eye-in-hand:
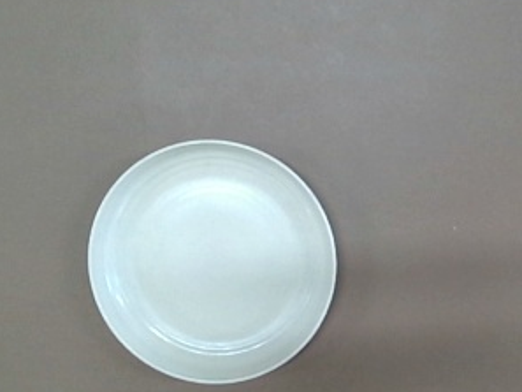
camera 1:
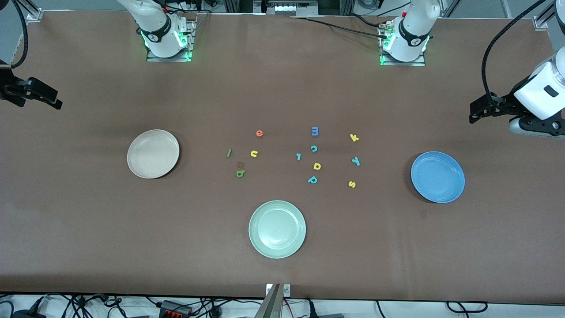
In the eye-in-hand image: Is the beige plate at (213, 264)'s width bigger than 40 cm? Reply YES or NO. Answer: NO
